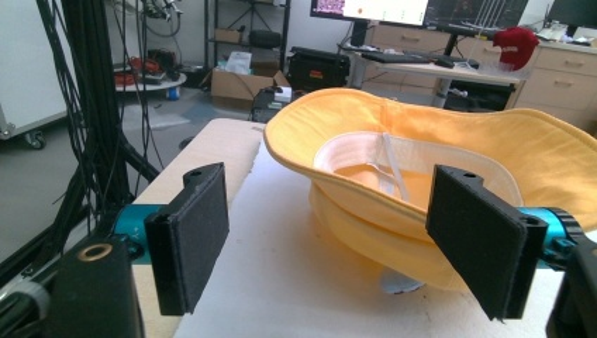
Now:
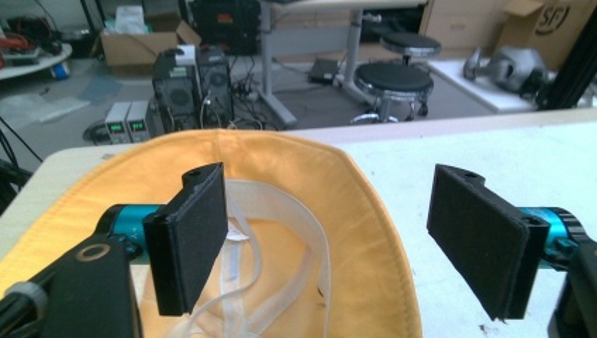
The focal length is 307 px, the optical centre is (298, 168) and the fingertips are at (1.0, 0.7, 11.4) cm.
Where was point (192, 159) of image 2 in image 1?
[367, 113]
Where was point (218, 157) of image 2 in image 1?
[384, 117]
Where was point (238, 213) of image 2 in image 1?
[394, 163]
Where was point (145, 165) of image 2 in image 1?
[325, 109]
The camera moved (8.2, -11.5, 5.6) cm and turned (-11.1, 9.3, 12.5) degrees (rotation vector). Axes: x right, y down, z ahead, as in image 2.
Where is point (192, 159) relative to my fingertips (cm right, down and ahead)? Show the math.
In image 1: (367, 113)
Lens distortion: small
Without the rotation = (367, 113) rotated by (11.1, -9.3, -12.5) degrees = (298, 42)
Shift in y = 42 - 159 = -117 px
Pixels from centre = 42 - 168 = -126 px
Depth = (focal length × move down - pixels from centre × move ahead) / shift = (307 × (-11.5) - (-126) × 5.6) / (-117) = (-3530.5 - (-705.6)) / (-117) = -2824.9 / (-117) = 24.1 cm
Right of the camera = (x - centre x) × depth / focal length = (192 - 298) × 24.1 / 307 = -8.3 cm
Down from the camera = (y - centre y) × depth / focal length = (159 - 168) × 24.1 / 307 = -0.7 cm
From the fingertips = (right, down, depth) - fingertips = (-8.3, -0.7, 24.1) - (1.0, 0.7, 11.4) = (-9.3, -1.4, 12.7) cm
Between the fingers? no
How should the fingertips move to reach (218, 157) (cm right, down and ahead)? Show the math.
In image 1: (384, 117)
Lens distortion: small
Without the rotation = (384, 117) rotated by (11.1, -9.3, -12.5) degrees = (316, 43)
Shift in y = 43 - 157 = -114 px
Pixels from centre = 43 - 168 = -125 px
Depth = (focal length × move down - pixels from centre × move ahead) / shift = (307 × (-11.5) - (-125) × 5.6) / (-114) = (-3530.5 - (-700)) / (-114) = -2830.5 / (-114) = 24.8 cm
Right of the camera = (x - centre x) × depth / focal length = (218 - 298) × 24.8 / 307 = -6.5 cm
Down from the camera = (y - centre y) × depth / focal length = (157 - 168) × 24.8 / 307 = -0.9 cm
From the fingertips = (right, down, depth) - fingertips = (-6.5, -0.9, 24.8) - (1.0, 0.7, 11.4) = (-7.5, -1.6, 13.4) cm
Between the fingers? no
